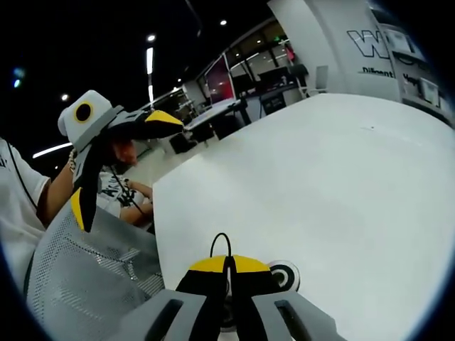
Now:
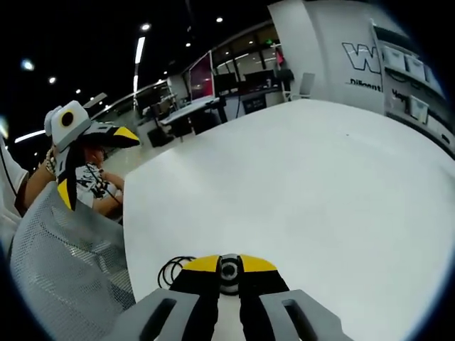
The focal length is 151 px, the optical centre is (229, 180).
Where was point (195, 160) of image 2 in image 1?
[224, 163]
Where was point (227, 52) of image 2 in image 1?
[237, 54]
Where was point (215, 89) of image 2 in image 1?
[235, 91]
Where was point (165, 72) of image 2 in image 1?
[179, 80]
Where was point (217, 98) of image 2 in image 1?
[239, 100]
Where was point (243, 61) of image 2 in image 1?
[255, 61]
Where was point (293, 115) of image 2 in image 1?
[314, 111]
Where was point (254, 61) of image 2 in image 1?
[265, 60]
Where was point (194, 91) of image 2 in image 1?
[212, 96]
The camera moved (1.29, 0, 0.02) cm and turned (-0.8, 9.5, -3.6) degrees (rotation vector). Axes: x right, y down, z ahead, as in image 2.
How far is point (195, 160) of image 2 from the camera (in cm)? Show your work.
Match in image 1: (224, 163)
Lens distortion: small
Corrected for the turn = (224, 163) rotated by (0.8, -9.5, 3.6) degrees = (200, 159)
Disparity in x = 200 - 195 = 5 px, too small to triangulate
Depth by eye ≈ 39.5 cm
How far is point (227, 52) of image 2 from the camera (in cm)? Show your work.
Match in image 1: (237, 54)
Lens distortion: too large to triangulate
Depth by eye ≈ 308.2 cm
